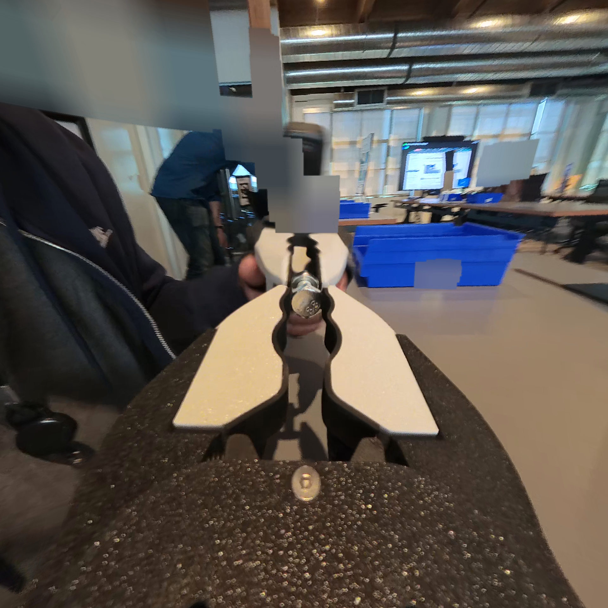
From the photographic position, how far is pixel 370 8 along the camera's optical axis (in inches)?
132.15

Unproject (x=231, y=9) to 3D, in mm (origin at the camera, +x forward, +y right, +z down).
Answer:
(3121, -885, -3601)

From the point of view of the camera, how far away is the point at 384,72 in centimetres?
429.5

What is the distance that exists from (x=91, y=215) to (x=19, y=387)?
18.0 centimetres

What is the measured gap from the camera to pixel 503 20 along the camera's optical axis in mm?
3459

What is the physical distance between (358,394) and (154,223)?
3358mm

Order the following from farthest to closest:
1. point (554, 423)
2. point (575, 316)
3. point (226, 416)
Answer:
point (575, 316) > point (554, 423) > point (226, 416)

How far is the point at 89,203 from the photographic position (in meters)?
0.273

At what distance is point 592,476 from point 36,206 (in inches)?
18.54

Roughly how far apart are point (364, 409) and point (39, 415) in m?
0.236

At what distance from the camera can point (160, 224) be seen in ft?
9.562

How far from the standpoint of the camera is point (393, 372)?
0.260 ft

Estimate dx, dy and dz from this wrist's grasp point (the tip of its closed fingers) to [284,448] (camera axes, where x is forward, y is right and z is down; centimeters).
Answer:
(6.0, -1.6, 12.4)

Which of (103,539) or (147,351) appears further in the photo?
(147,351)

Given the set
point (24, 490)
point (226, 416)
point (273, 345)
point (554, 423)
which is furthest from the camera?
point (554, 423)

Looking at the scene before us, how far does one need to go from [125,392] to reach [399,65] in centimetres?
593.5

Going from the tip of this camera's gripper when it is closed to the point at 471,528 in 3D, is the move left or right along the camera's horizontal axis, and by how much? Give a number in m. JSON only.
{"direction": "right", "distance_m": 0.029}

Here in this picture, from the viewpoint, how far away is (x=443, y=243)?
47.7cm

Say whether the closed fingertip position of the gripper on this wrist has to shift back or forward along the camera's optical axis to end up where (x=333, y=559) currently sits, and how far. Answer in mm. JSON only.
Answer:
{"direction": "back", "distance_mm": 103}

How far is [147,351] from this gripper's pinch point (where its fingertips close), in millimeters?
274

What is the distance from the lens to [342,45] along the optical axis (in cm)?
362.4

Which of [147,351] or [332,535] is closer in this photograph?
[332,535]

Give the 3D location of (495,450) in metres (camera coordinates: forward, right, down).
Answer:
(0.060, 0.045, 0.035)

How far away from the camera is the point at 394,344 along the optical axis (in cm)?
9.1

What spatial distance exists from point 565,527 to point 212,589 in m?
0.222

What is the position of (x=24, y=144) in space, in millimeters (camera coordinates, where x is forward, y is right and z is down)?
(221, -242, -139)

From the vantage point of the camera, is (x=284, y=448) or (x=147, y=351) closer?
(x=284, y=448)
